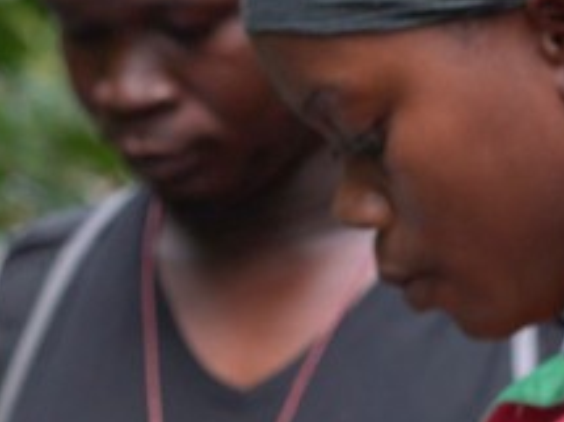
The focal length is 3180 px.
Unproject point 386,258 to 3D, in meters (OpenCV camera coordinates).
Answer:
(0.08, 0.04, 2.43)

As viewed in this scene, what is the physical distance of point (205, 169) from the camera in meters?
3.10

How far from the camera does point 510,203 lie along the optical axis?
2.37 meters

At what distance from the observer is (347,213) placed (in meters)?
2.44

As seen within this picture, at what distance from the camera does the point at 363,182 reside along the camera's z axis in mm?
2438

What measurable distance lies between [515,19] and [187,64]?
2.57 ft

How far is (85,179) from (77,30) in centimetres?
186

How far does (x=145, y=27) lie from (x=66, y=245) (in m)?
0.31

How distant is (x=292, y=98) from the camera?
2.46 metres

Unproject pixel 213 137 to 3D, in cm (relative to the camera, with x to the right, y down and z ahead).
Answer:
(-7, -7, 309)

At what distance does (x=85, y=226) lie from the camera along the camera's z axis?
10.9 ft

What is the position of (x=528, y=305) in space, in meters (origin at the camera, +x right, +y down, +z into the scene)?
(0.18, 0.07, 2.43)

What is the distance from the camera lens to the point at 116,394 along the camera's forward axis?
10.4 feet

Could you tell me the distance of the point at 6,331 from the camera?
327 centimetres

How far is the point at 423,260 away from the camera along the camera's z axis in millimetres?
2404
